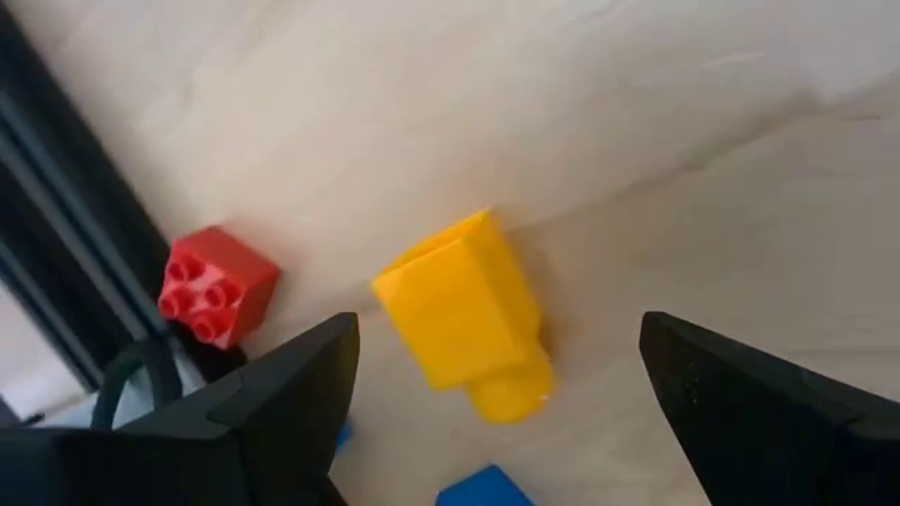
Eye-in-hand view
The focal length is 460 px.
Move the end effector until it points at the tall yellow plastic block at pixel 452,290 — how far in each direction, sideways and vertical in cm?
1.1 centimetres to the left, 0.7 centimetres up
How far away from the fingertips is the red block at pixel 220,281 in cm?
Around 10.2 centimetres
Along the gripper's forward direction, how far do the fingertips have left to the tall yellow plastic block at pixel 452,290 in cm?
Around 1.0 centimetres
